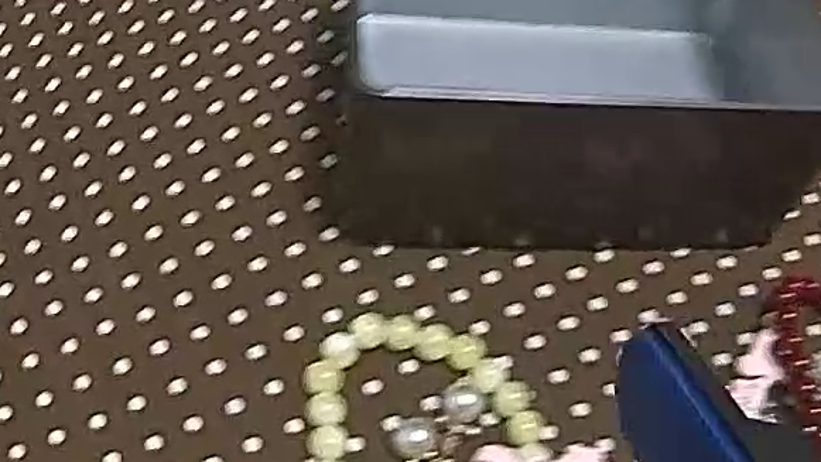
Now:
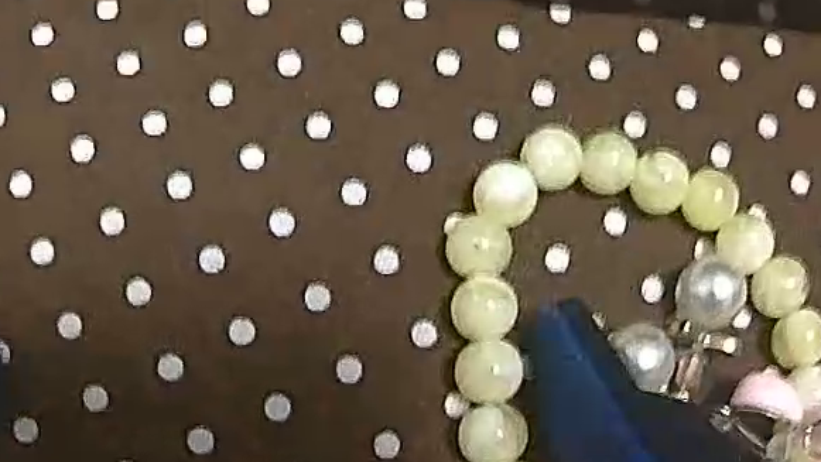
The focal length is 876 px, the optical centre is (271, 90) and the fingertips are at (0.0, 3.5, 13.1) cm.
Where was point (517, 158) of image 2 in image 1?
[346, 331]
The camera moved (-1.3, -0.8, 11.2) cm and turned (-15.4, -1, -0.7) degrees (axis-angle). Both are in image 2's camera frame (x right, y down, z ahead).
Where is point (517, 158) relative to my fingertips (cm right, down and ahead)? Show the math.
Match in image 1: (346, 331)
Lens distortion: small
Corrected for the turn = (346, 331) rotated by (15.4, 1, 0.7) degrees = (357, 91)
Disparity in x = 357 − 517 = -160 px
Pixels from centre = 357 − 271 = 86 px
Depth = (focal length × move right − pixels from centre × move ahead) ÷ disparity = (876 × (-1.3) − 86 × 11.2) ÷ (-160) = (-1138.8 − 963.2) ÷ (-160) = -2102 ÷ (-160) = 13.1 cm
Right of the camera = (x − centre x) × depth ÷ focal length = (517 − 271) × 13.1 ÷ 876 = 3.7 cm
Down from the camera = (y − centre y) × depth ÷ focal length = (158 − 90) × 13.1 ÷ 876 = 1.0 cm
Offset = (right, down, depth) − fingertips = (3.7, 1.0, 13.1) − (0.0, 3.5, 13.1) = (3.7, -2.5, 0.0) cm
If I closed now, would that point be between the fingertips? no
